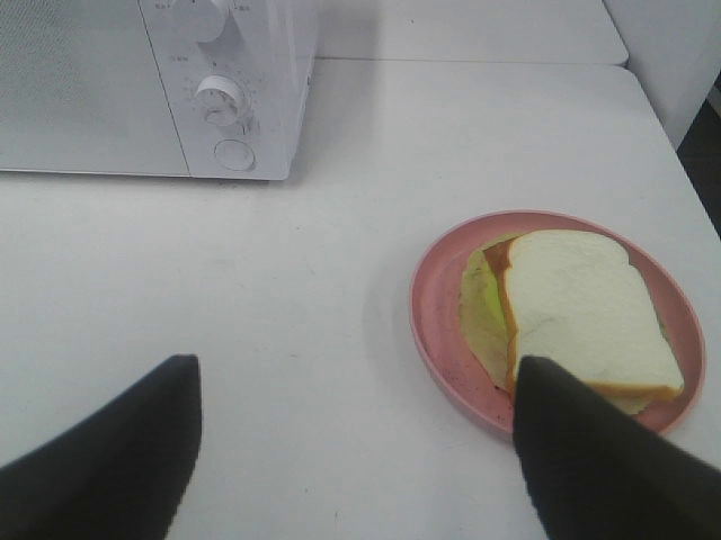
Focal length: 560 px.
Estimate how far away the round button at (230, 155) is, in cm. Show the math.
True span ≈ 3.5 cm
Edges: (215, 155), (254, 155)
Apparent span = 254 - 215 = 39 px
Distance from the camera = focal length × true span / apparent span = 560 × 3.5 / 39 = 50.3 cm
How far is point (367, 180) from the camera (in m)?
0.556
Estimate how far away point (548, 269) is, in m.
0.417
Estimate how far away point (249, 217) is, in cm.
52.2
